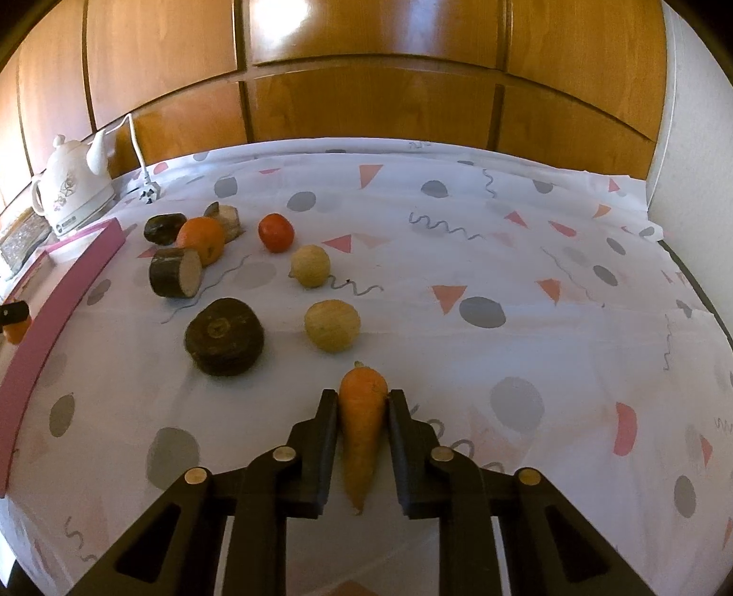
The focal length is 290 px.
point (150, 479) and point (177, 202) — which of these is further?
point (177, 202)

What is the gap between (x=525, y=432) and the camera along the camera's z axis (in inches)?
4.34

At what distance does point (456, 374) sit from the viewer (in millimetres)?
136

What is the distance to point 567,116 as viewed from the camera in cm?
32.7

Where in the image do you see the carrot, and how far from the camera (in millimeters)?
(362, 431), 100 millimeters

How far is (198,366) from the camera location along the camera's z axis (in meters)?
0.124

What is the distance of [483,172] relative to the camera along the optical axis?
0.935ft

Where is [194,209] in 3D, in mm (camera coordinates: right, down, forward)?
(-186, -101, 269)

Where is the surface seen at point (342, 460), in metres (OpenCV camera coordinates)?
(-0.009, 0.061, 0.098)

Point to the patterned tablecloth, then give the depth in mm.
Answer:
(511,255), 217 mm

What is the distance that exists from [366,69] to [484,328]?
39.5 centimetres

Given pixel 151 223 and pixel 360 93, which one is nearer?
pixel 151 223

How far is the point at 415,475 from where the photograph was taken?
0.069 meters

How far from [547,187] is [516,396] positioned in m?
0.275

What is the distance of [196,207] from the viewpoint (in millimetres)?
272

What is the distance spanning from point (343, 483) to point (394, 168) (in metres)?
0.285

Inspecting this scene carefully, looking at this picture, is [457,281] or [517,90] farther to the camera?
[517,90]

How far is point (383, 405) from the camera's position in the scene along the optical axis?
10.8cm

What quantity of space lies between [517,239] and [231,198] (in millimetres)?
295
